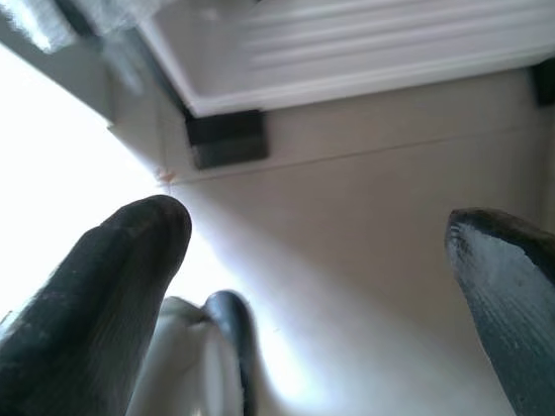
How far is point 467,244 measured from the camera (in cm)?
8.9

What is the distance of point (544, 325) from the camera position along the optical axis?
0.066 m

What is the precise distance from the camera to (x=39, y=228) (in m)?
0.634

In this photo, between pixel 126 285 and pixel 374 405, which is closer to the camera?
pixel 126 285

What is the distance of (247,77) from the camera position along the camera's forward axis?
55.7cm

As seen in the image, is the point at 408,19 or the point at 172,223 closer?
the point at 172,223

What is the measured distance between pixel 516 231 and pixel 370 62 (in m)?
0.537

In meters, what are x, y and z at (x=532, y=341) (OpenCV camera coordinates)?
(0.043, 0.023, 0.069)

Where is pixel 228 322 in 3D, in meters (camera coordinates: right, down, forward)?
(-0.071, 0.167, 0.603)

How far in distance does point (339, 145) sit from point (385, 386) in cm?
36.9

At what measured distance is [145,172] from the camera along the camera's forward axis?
2.098 feet

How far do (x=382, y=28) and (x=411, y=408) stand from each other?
55.2 centimetres

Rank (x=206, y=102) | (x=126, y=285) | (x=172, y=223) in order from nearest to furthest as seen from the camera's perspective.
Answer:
(x=126, y=285), (x=172, y=223), (x=206, y=102)

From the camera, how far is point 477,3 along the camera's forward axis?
0.571 m

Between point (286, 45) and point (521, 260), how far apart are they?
0.544 m

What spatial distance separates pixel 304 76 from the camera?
559 millimetres

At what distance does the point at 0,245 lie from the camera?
63.1 cm
